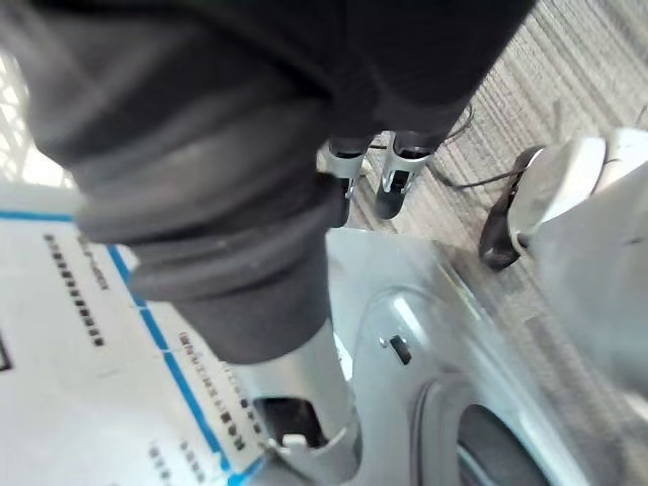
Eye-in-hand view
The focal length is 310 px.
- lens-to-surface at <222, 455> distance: 8.6 cm
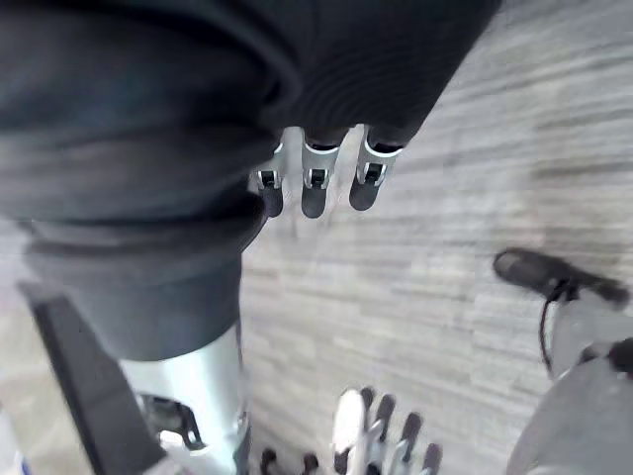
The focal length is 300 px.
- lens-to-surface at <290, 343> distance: 125.8 cm
